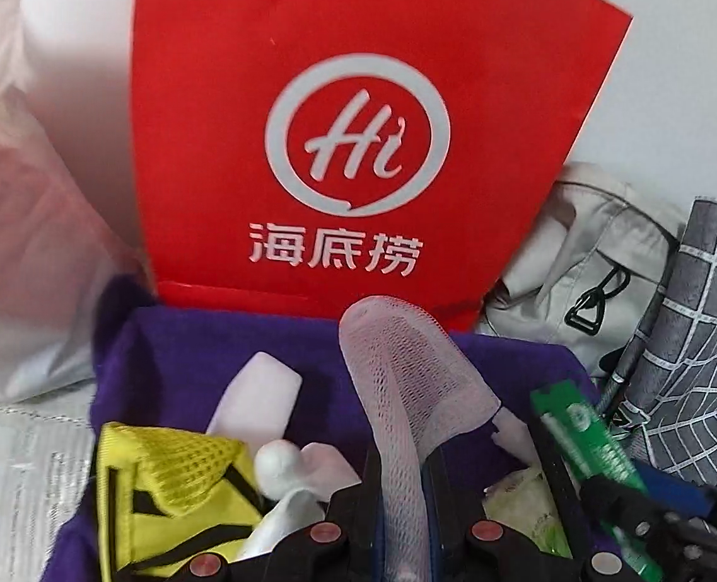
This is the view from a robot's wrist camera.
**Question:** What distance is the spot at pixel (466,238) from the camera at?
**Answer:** 21.9 centimetres.

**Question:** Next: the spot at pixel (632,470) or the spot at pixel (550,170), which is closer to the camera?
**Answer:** The spot at pixel (632,470).

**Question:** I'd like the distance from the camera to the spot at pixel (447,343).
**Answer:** 14.8 centimetres.

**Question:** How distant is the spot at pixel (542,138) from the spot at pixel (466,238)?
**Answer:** 7.4 centimetres.

